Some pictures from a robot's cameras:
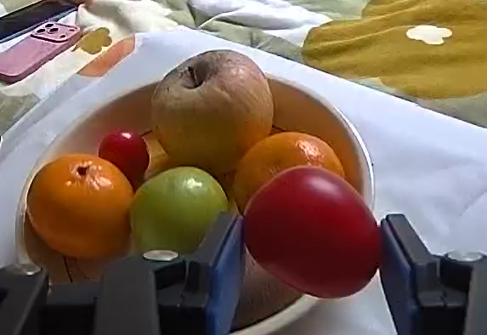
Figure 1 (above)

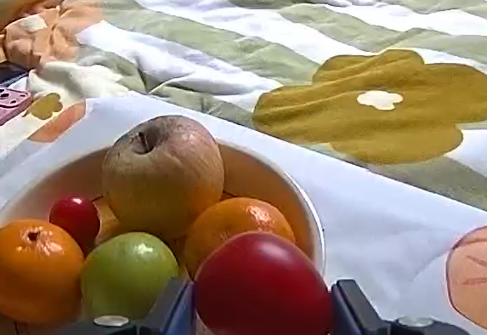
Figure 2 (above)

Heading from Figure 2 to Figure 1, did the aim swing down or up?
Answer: down
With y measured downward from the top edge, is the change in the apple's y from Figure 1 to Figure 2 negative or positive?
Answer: positive
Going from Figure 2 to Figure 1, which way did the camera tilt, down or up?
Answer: down
